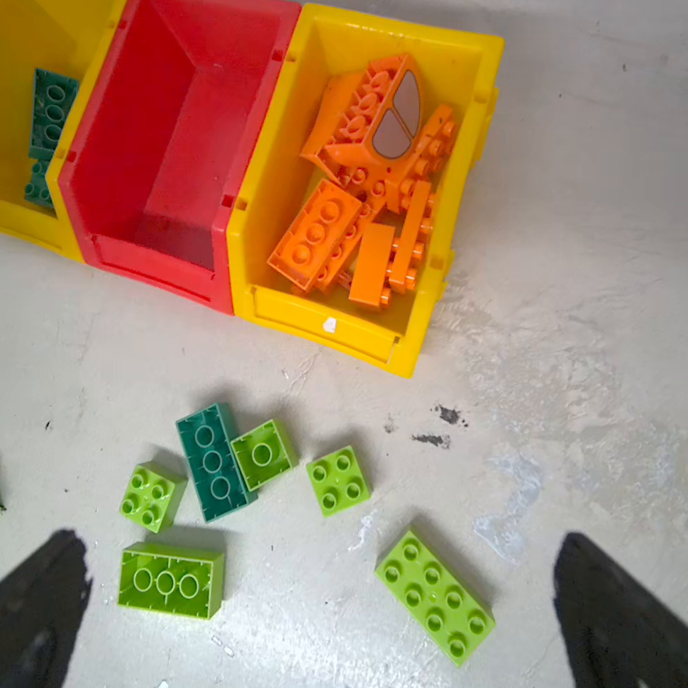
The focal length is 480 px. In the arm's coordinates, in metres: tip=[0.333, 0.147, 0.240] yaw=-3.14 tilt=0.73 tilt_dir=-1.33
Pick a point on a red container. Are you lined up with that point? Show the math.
Red container: at (178, 124)
Spot straight below the gripper: (388, 471)
Gap right in the picture ~ -0.155 m
Gap up in the picture ~ 0.244 m
Picture right, in the arm's axes = (cos(yaw), sin(yaw)) = (cos(-3.14), sin(-3.14)) = (-1.000, -0.002)
Picture up, in the arm's axes = (-sin(yaw), cos(yaw)) = (0.002, -1.000)
Move = gap right * picture right + gap up * picture up = -0.155 * (-1.000, -0.002) + 0.244 * (0.002, -1.000) = (0.155, -0.244) m
Target = tip + move = (0.333, 0.147) + (0.155, -0.244) = (0.488, -0.097) m
Length of the move = sqrt(0.155**2 + (-0.244)**2) = 0.289 m
Lined up (within 0.02 m)? 0.289 >= 0.02, so no
